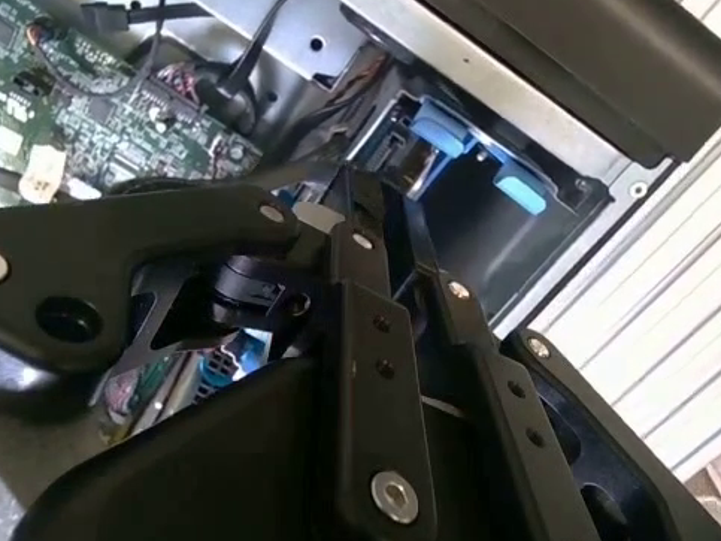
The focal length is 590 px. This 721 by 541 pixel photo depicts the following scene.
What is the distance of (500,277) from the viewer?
0.711 feet

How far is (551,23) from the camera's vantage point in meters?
0.144

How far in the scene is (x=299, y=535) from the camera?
6.4 cm

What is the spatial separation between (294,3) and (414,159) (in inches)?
3.05

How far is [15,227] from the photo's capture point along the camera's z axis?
74 mm

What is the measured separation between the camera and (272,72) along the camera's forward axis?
0.305m

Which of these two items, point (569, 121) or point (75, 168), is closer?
point (569, 121)

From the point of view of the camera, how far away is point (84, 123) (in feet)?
1.013

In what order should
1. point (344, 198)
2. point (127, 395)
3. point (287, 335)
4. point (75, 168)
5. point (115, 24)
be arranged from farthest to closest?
point (75, 168) > point (127, 395) > point (115, 24) > point (344, 198) > point (287, 335)

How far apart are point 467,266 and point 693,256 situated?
7.96 inches

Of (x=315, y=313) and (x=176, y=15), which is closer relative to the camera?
(x=315, y=313)

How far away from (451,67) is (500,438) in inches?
4.01

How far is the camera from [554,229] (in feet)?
0.638

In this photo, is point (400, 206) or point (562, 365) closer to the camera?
point (562, 365)

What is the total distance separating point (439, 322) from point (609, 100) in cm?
8.3

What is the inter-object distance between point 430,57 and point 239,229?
77 millimetres

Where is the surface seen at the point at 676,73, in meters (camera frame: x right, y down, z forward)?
(0.082, -0.051, 0.149)

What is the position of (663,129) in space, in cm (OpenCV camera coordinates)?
(8.0, -3.7, 15.4)

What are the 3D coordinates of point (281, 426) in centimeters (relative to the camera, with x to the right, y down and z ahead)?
(-1.0, 2.0, 7.6)

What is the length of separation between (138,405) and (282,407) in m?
0.250

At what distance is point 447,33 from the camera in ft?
0.480

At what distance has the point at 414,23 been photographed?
0.476ft

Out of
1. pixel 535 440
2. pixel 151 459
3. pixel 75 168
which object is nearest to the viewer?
pixel 151 459
